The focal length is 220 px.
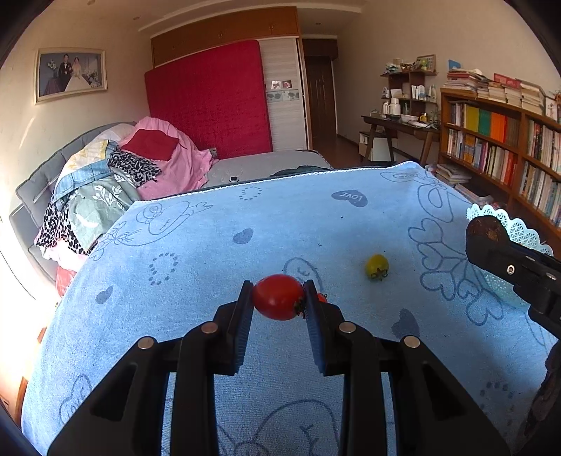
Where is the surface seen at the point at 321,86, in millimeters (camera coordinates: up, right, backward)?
(3599, 1064, -4412)

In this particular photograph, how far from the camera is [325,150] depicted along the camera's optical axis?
3.682 metres

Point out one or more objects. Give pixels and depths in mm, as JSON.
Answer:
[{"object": "smooth red tomato", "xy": [277, 296], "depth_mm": 106}]

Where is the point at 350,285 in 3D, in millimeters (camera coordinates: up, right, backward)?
(-60, 80, -227)

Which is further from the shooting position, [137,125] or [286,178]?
[137,125]

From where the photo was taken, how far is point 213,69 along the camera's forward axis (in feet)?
7.459

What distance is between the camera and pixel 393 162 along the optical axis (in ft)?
8.122

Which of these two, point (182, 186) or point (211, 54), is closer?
point (182, 186)

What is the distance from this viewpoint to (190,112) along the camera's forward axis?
255.1 centimetres

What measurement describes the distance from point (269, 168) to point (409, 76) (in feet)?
5.779

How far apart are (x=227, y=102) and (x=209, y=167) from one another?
1.317 metres

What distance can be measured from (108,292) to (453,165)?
2078 millimetres

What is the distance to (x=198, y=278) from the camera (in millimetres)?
254

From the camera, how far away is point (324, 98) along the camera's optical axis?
4569 mm

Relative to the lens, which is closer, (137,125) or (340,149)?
(137,125)

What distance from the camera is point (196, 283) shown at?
24.7 centimetres

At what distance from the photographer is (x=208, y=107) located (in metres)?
2.533

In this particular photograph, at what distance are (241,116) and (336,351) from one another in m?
3.073
